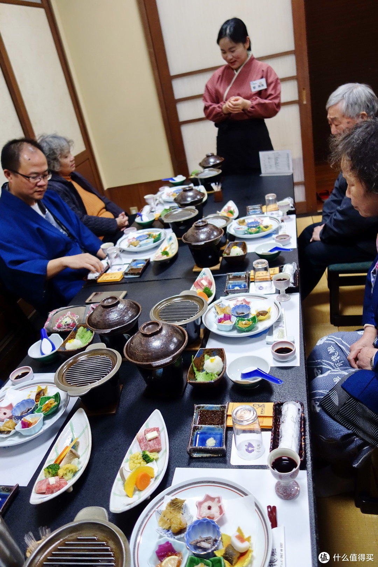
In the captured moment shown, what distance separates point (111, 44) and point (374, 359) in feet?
15.2

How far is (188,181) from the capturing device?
12.2ft

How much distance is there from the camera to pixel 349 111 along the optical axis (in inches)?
91.9

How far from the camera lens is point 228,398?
1.30 meters

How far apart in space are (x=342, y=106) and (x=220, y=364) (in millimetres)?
1830

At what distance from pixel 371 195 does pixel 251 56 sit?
266cm

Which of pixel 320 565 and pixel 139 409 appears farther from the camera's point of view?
pixel 139 409

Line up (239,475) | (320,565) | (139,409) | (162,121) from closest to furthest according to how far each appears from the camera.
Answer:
1. (320,565)
2. (239,475)
3. (139,409)
4. (162,121)

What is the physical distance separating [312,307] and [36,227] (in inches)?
78.5

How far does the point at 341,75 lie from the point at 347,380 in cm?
594

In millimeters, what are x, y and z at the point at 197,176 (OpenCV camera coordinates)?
(71, -887, 3330)

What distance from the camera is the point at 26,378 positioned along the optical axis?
1558mm

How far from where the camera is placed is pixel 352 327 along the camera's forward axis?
2.66 meters

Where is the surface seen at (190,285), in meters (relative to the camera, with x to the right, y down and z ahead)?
(0.01, 0.01, 2.02)

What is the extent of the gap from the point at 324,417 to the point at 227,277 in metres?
0.77

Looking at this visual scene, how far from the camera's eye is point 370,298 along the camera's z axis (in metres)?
1.83

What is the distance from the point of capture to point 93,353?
1428 millimetres

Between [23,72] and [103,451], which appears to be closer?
[103,451]

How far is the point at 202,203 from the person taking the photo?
2.75 metres

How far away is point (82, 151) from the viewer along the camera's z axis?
4887 millimetres

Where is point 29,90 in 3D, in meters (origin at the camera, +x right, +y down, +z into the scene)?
(-1.53, -1.85, 3.87)

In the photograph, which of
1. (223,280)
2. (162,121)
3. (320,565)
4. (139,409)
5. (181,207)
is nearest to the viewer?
(320,565)

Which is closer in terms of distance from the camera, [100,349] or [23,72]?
[100,349]
